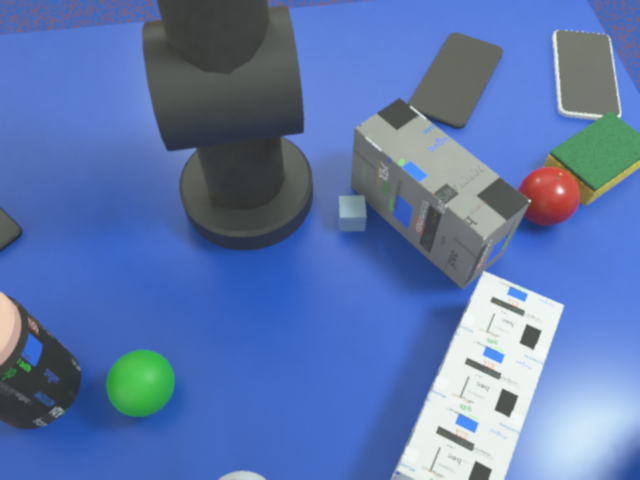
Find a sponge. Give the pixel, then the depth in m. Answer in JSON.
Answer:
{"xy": [598, 156], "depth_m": 0.638}

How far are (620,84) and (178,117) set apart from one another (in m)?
0.563

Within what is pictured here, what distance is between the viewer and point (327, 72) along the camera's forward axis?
0.753m

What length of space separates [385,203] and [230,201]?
15.8 centimetres

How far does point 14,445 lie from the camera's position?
1.707ft

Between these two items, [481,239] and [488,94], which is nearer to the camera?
[481,239]

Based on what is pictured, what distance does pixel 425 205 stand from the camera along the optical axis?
0.555m

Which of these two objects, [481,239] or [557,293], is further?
[557,293]

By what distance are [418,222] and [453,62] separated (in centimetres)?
27.3

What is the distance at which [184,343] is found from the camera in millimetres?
568

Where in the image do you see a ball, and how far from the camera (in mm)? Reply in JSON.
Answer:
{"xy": [140, 383], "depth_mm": 493}

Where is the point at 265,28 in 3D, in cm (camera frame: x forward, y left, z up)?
(45.7, 4.2, 16.2)

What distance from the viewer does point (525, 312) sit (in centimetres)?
50.8

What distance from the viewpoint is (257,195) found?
0.589 metres

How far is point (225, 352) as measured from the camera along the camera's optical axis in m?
0.563

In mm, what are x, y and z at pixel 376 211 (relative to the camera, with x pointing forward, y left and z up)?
(644, -61, 31)

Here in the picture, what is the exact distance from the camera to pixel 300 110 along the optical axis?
479mm

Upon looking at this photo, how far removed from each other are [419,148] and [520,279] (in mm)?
171

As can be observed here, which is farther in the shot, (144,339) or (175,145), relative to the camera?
(144,339)
